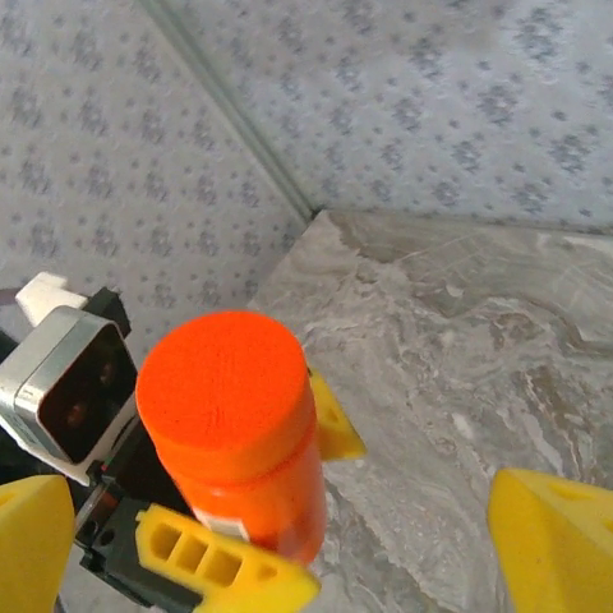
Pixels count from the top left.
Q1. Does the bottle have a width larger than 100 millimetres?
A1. No

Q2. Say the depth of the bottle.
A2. 130 millimetres

